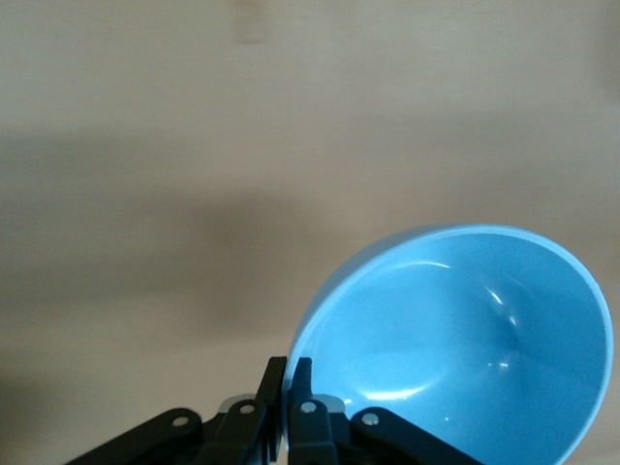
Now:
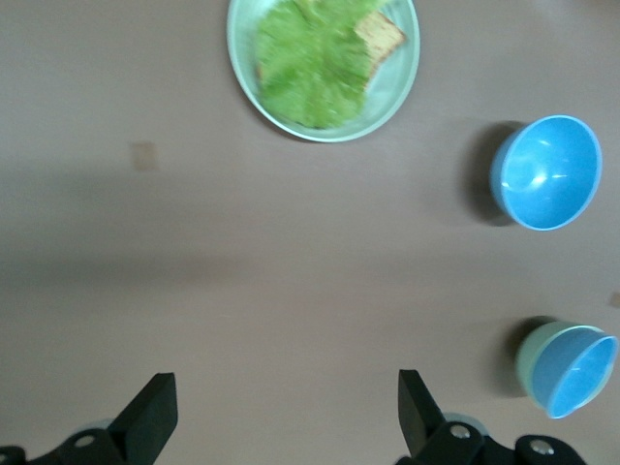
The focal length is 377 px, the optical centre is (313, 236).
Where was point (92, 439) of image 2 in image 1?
on the gripper
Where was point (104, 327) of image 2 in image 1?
[208, 268]
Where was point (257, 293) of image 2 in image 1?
[392, 210]
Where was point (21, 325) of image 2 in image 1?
[107, 271]
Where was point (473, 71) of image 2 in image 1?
out of view
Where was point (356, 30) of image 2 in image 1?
out of view
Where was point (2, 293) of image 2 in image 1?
[78, 230]
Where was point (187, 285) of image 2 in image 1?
[308, 205]
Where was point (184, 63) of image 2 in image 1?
out of view
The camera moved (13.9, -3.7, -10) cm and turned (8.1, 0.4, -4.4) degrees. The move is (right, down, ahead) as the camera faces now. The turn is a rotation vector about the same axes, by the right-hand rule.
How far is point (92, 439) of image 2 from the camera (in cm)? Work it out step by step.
Match in image 1: it moves with the camera, so can't triangulate
Depth ≈ 10.4 cm
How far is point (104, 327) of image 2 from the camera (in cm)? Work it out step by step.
Match in image 1: (208, 268)
Lens distortion: small
Without the rotation = (208, 268) rotated by (-8.1, -0.4, 4.4) degrees = (199, 314)
Disparity in x = 199 − 104 = 95 px
Pixels from centre = 199 − 313 = -114 px
Depth = (focal length × move right − pixels from centre × move ahead) / disparity = (377 × 13.9 − (-114) × (-10)) / 95 = (5240.3 − 1140) / 95 = 4100.3 / 95 = 43.2 cm
